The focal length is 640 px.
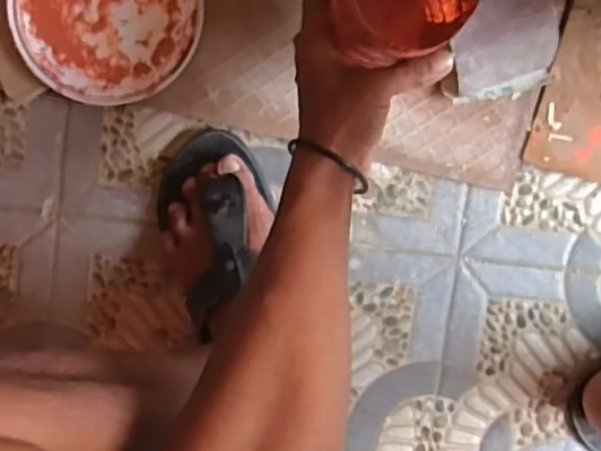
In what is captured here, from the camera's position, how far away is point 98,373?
0.369m

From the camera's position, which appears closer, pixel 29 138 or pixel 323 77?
pixel 323 77

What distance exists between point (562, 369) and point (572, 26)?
0.340 m

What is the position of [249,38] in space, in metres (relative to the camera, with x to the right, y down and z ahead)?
(-0.049, -0.176, 0.582)

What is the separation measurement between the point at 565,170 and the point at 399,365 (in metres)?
0.254

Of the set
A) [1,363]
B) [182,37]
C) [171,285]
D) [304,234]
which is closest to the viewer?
[1,363]

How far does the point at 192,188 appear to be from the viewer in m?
0.596

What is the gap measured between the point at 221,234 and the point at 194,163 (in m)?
0.076

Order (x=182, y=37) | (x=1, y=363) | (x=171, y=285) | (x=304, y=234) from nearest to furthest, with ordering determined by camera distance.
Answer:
(x=1, y=363) < (x=304, y=234) < (x=182, y=37) < (x=171, y=285)

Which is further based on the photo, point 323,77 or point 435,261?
point 435,261

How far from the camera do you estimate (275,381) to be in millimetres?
342

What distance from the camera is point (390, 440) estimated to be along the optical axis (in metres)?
0.683

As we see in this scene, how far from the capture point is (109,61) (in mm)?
569

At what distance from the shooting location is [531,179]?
2.069ft

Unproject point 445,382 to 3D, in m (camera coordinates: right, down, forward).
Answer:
(0.147, 0.157, 0.675)

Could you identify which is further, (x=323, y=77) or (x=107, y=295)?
(x=107, y=295)

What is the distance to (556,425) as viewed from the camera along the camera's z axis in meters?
0.687

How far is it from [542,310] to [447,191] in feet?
0.510

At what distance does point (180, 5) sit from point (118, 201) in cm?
19.8

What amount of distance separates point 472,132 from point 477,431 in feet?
1.007

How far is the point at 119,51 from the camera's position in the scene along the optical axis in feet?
1.866

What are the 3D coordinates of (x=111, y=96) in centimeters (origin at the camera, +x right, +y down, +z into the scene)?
(-17.4, -11.9, 56.7)

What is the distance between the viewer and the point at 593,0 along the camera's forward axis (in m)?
0.594
